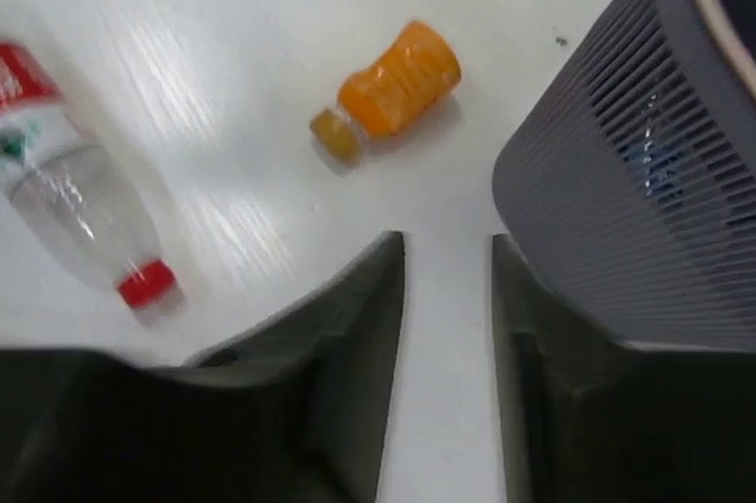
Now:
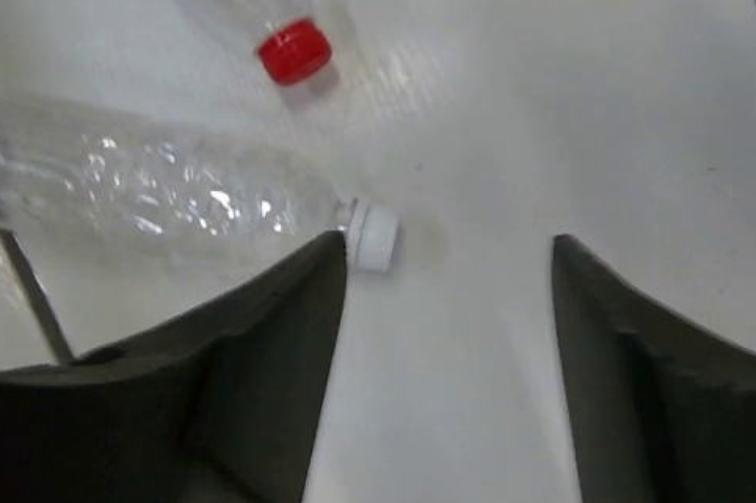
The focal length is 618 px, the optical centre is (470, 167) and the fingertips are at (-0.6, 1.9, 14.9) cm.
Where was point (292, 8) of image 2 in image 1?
[143, 252]
